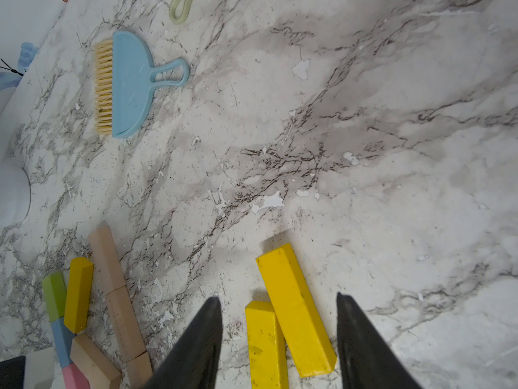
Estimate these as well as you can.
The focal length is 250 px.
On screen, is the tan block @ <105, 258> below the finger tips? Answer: no
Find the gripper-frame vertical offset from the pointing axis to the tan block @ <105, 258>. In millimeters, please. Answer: 140 down
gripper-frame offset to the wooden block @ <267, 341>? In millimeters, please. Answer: 6 left, then 124 down, then 64 forward
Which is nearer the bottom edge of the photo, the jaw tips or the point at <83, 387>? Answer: the point at <83, 387>
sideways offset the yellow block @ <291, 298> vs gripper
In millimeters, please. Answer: 14 right
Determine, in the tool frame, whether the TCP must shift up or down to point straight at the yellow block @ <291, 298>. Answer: down
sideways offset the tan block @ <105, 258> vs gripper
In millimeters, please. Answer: 208 left
